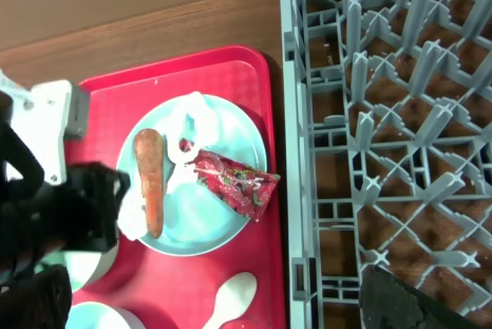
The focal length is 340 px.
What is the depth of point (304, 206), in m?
0.272
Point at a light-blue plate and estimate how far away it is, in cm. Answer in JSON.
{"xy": [203, 224], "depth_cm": 37.7}
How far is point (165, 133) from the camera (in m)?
0.389
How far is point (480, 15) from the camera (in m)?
0.301
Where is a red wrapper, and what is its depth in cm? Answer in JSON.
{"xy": [243, 185], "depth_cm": 34.1}
